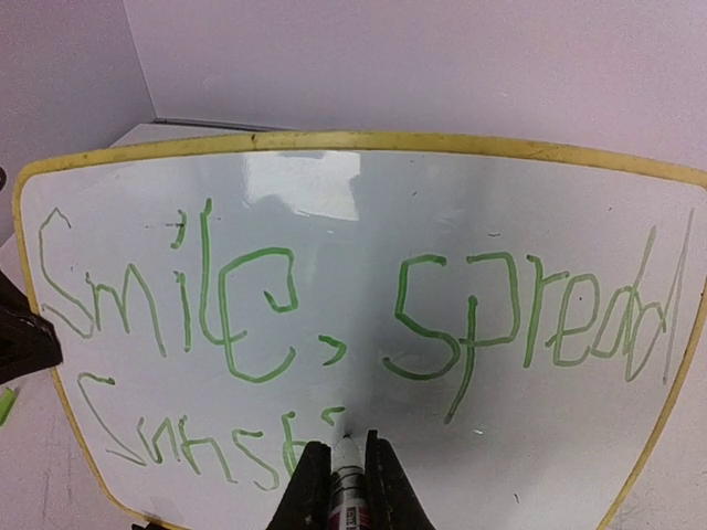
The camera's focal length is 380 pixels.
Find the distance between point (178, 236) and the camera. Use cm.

12.1 cm

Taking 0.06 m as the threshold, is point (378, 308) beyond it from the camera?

yes

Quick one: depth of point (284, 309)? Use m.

0.124 m

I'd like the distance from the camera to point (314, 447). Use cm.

8.5 cm

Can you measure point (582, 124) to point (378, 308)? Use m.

0.407 m

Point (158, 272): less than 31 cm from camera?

yes

